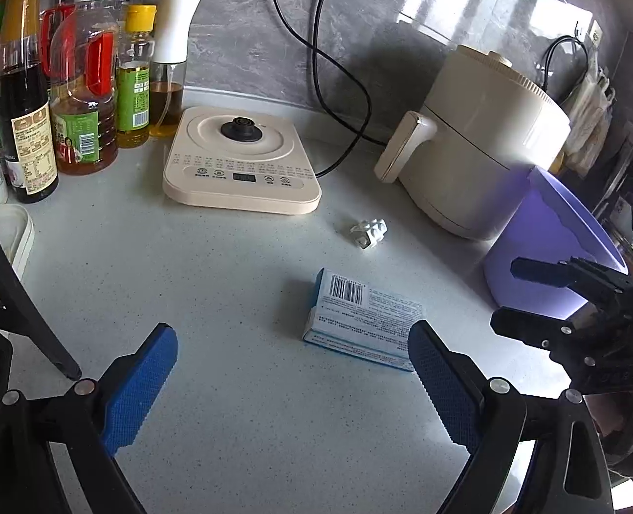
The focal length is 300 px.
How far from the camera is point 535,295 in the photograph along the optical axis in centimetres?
26.9

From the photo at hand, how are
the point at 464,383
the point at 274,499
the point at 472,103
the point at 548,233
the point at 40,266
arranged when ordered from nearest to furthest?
1. the point at 464,383
2. the point at 274,499
3. the point at 40,266
4. the point at 548,233
5. the point at 472,103

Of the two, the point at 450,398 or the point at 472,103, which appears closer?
the point at 450,398

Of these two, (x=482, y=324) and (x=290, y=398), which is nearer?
(x=290, y=398)

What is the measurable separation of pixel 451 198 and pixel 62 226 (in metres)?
0.464

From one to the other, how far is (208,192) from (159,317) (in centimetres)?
12.8

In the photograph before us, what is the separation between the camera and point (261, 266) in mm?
266

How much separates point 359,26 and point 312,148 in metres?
0.220

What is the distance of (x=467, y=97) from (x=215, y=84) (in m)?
0.368

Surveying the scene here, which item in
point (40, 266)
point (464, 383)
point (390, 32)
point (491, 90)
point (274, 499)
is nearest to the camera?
point (464, 383)

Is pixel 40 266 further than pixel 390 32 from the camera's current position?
No

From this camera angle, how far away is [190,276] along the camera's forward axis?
232 millimetres

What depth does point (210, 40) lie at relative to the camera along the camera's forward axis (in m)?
0.333

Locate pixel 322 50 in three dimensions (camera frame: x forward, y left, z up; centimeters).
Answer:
(38.6, -1.6, 31.8)

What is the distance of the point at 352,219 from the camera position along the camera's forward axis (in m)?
0.363

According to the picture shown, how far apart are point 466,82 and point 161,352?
1.428 ft

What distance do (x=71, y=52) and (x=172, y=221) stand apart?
0.213 meters

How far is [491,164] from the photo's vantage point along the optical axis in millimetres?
331

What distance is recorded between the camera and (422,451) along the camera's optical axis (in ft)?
0.629

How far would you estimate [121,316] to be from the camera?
7.27 inches

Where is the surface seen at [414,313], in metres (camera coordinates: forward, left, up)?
(0.257, -0.088, -0.051)

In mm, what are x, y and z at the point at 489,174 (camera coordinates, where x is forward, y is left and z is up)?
(340, -230, 105)

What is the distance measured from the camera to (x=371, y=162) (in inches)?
19.74
